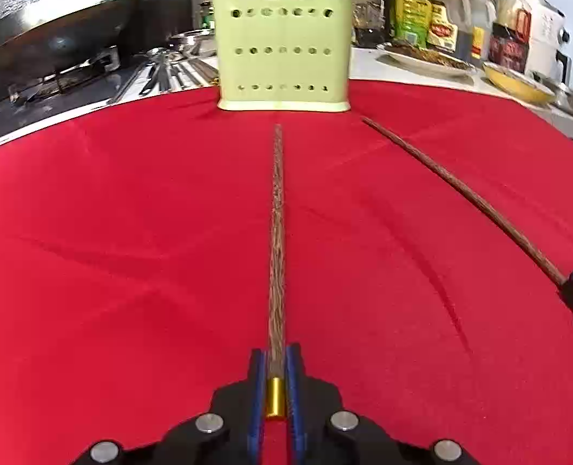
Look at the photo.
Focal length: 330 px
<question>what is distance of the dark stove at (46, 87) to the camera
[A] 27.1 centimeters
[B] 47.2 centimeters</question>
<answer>[B]</answer>
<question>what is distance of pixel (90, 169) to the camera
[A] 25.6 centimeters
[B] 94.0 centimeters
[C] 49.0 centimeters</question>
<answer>[A]</answer>
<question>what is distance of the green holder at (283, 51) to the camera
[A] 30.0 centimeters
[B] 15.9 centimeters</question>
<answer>[A]</answer>
